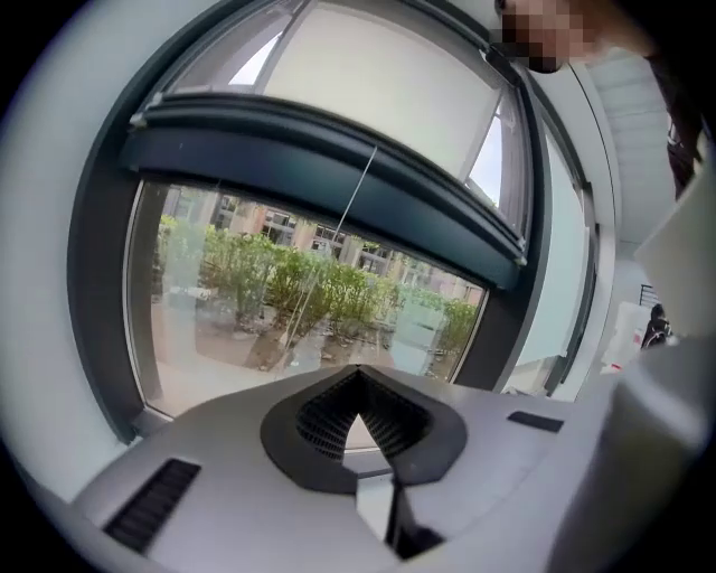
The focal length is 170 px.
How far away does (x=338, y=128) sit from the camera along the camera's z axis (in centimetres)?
15.4

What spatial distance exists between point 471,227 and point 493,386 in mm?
392

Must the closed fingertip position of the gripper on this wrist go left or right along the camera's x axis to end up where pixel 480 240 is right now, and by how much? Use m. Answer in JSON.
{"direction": "right", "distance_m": 0.212}

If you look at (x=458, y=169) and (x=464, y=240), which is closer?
(x=464, y=240)

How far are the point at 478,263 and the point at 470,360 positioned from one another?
315 mm

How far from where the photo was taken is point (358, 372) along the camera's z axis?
0.10 meters

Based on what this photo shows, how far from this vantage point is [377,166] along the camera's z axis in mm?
179

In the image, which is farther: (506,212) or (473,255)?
(506,212)

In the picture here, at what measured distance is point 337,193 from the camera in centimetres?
18.6

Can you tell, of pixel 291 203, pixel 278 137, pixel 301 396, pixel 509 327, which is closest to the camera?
pixel 301 396

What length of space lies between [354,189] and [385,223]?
58 mm

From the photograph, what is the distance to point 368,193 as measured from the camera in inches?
7.65

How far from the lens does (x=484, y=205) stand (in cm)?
23.3

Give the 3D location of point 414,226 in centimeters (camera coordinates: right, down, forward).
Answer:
(7.9, -8.1, 22.0)

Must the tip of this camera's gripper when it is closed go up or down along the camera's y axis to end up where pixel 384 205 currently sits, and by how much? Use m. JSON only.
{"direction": "up", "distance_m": 0.156}

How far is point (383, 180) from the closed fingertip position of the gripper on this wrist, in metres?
0.21

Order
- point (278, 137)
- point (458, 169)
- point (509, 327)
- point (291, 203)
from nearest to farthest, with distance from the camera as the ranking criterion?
1. point (278, 137)
2. point (291, 203)
3. point (509, 327)
4. point (458, 169)

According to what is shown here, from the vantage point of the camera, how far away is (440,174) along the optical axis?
0.649ft

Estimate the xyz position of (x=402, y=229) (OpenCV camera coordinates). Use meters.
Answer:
(0.061, -0.074, 0.218)

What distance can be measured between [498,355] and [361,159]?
508 mm

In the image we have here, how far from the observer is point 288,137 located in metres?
0.15

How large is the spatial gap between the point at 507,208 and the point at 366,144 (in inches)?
16.98

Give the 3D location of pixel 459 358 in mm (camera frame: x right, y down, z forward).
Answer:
(303, 219, 435)

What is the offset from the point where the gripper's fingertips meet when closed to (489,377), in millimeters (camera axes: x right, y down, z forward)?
(336, 188, 230)

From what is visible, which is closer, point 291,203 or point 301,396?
point 301,396

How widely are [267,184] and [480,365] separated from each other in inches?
23.34

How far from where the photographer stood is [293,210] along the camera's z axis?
22.9cm
